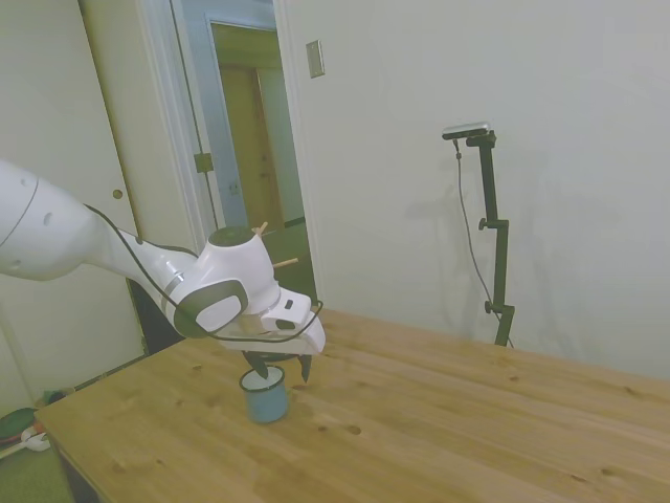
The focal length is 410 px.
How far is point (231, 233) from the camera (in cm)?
62.6
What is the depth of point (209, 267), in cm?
59.4
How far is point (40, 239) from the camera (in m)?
0.420
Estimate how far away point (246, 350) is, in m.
0.777
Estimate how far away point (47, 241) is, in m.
0.425
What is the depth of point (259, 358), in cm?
79.2
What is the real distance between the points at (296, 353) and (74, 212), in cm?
43.5
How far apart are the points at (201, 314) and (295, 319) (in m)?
0.156
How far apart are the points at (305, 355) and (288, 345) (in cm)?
4.2
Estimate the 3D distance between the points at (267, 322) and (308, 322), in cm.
7.0
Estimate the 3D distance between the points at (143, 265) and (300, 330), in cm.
26.7
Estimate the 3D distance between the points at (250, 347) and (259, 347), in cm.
1.7
